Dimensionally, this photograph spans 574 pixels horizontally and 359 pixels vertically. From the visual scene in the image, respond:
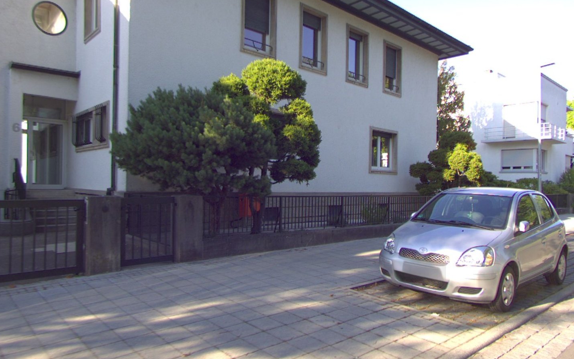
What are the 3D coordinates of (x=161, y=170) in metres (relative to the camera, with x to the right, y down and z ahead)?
(-2.29, -0.16, 7.12)

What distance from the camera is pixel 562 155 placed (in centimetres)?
3396

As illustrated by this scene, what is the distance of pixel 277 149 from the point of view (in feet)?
27.3

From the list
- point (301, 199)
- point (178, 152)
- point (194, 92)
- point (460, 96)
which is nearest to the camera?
point (178, 152)

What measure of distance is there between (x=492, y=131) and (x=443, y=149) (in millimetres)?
19224

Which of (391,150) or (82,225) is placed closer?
(82,225)

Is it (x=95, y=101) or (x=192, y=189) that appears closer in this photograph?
(x=192, y=189)

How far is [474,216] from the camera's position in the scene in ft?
21.5

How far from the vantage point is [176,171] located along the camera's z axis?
22.7 ft

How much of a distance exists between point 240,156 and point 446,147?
1083 centimetres

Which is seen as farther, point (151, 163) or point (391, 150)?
point (391, 150)

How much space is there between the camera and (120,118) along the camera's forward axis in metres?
9.33

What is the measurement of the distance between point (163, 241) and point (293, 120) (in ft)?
12.0

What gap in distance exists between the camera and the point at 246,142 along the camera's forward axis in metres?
7.53

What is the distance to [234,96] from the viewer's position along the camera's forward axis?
8.59 metres

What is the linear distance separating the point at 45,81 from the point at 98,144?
299 cm

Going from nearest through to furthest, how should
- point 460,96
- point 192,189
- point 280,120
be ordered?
1. point 192,189
2. point 280,120
3. point 460,96

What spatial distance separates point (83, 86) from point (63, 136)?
214cm

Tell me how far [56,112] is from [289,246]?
30.6 ft

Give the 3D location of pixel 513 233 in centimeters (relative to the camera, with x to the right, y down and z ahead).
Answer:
(288, 67, 534)

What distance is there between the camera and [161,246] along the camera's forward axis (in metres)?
7.35

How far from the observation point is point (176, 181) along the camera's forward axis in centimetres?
684

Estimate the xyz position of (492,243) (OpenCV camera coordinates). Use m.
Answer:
(2.51, 0.75, 5.10)
